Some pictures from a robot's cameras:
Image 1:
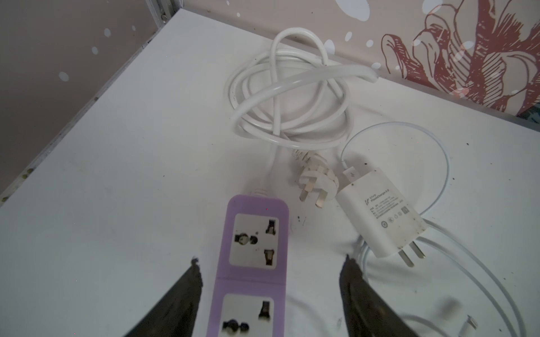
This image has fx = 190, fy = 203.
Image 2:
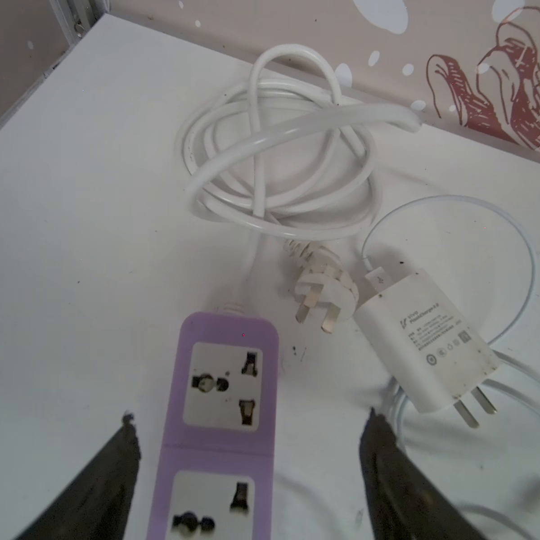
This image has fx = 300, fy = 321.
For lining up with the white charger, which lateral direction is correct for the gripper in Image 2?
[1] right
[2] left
[1]
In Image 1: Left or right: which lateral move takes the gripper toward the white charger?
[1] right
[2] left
[1]
